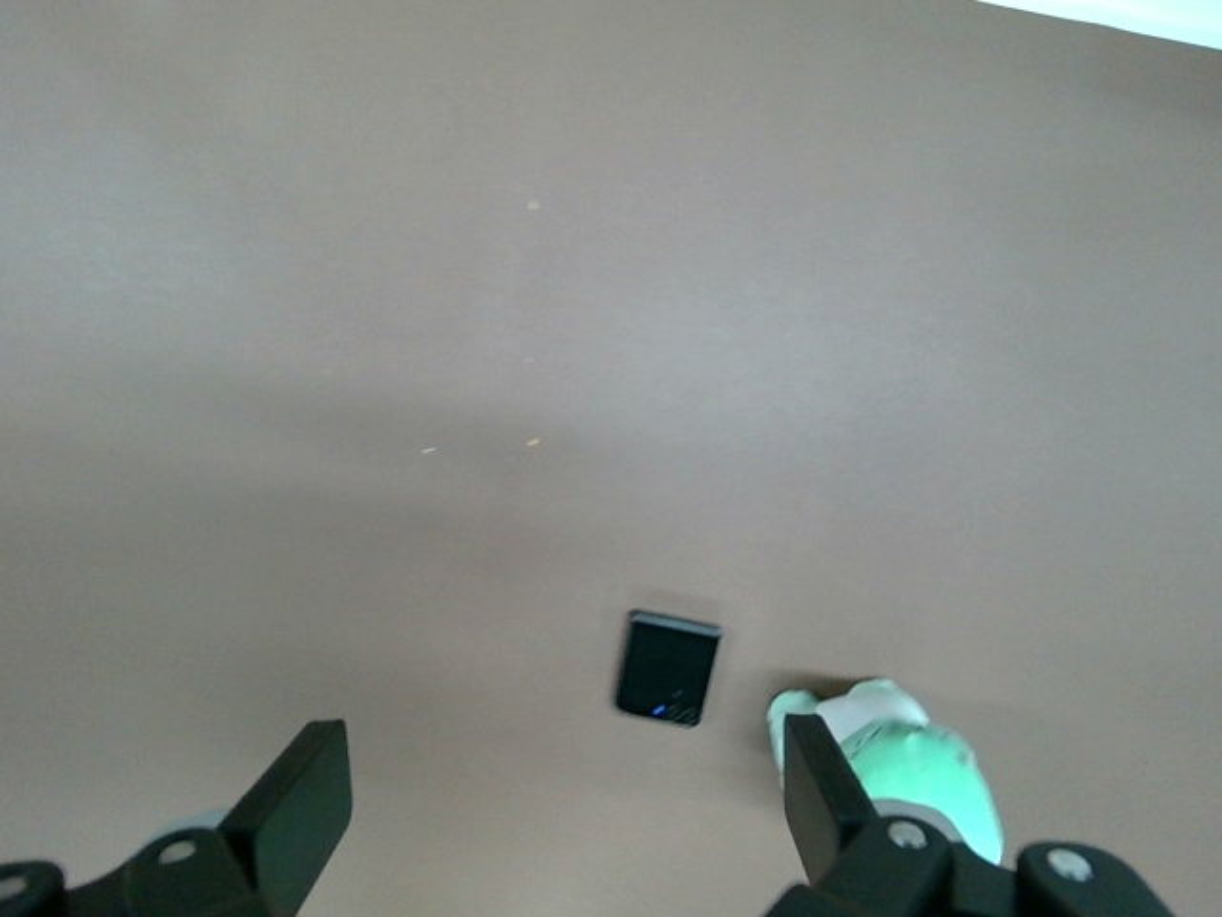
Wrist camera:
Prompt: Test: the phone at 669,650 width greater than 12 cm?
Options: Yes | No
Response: No

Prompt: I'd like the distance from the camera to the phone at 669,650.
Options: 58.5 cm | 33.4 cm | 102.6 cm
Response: 58.5 cm

